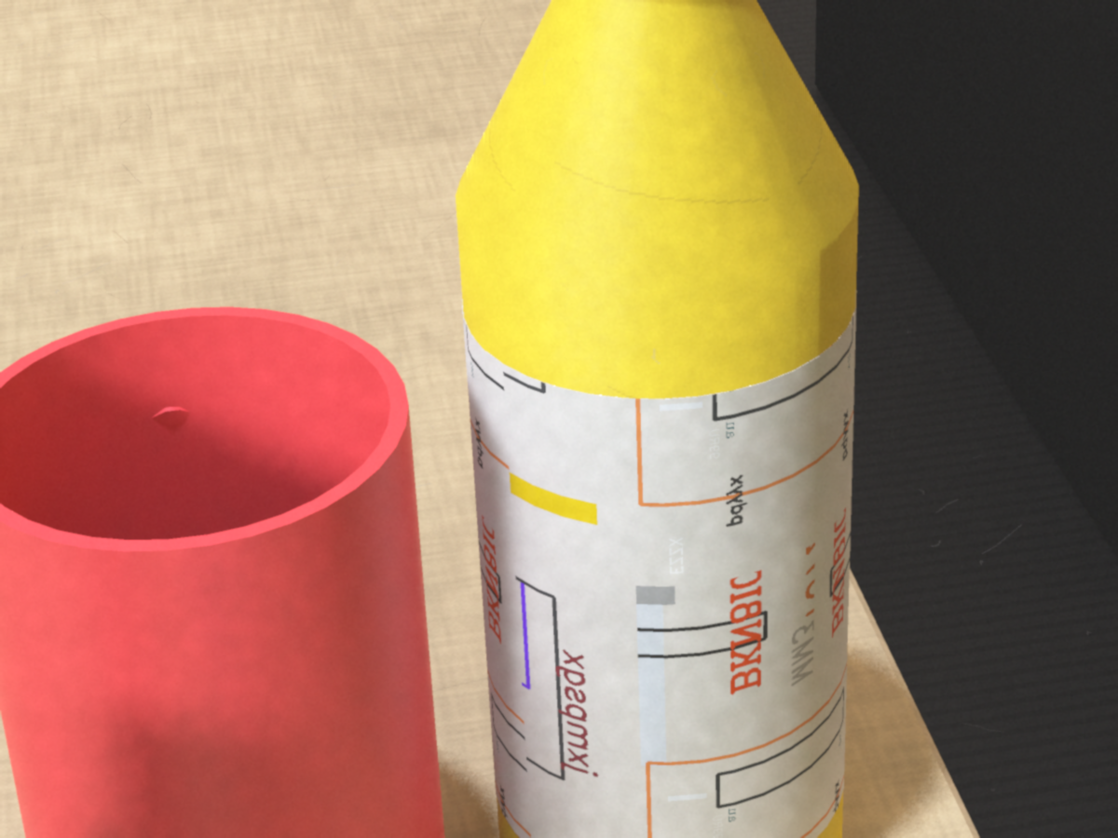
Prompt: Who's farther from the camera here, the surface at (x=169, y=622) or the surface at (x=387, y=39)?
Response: the surface at (x=387, y=39)

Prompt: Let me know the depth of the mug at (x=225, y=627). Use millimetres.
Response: 401 millimetres

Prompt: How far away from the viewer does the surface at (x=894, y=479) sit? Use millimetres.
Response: 1795 millimetres

